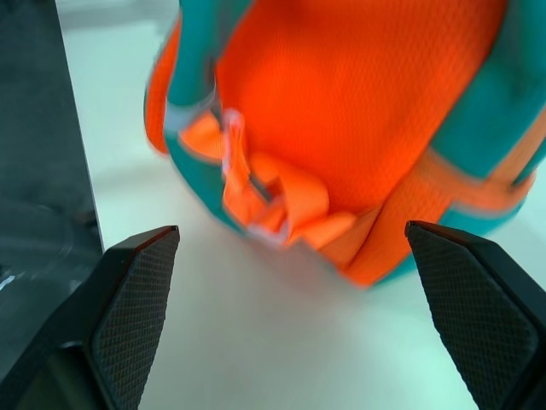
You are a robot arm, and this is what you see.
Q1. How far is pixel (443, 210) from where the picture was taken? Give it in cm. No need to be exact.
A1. 12 centimetres, roughly.

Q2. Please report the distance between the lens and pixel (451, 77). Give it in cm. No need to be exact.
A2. Close to 10 centimetres.

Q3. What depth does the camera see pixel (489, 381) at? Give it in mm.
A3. I'd estimate 67 millimetres.

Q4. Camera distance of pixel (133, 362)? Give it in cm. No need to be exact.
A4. Estimated at 7 centimetres.

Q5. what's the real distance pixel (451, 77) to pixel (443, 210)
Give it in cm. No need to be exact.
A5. 5 centimetres

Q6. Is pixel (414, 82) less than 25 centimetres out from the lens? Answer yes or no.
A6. yes

